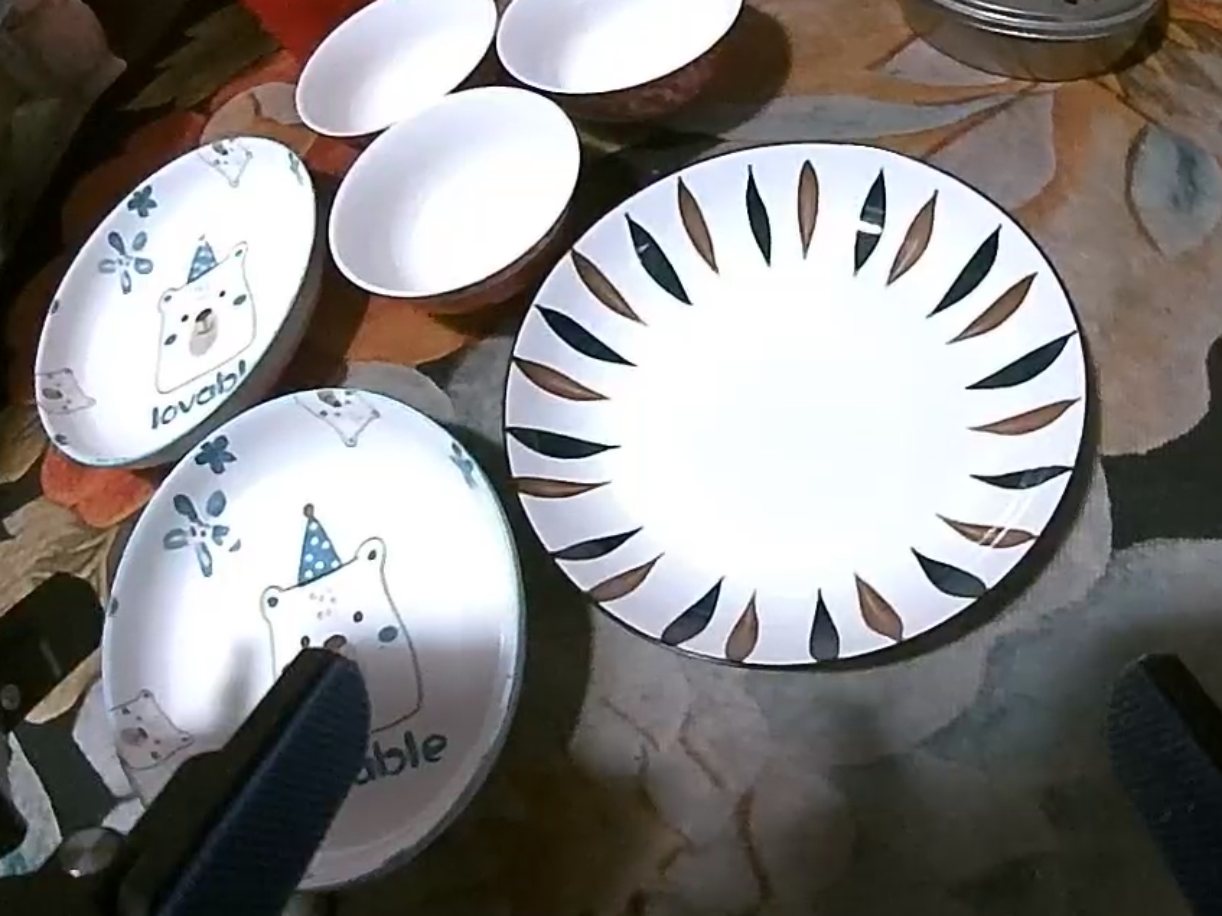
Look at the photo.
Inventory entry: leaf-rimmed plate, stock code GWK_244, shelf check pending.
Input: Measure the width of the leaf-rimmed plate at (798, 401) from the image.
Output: 20.5 cm, roughly.
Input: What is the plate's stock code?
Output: GWK_244
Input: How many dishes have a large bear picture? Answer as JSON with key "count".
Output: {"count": 2}
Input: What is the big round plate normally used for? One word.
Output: Serving
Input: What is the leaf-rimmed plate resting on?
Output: A floral-patterned cloth
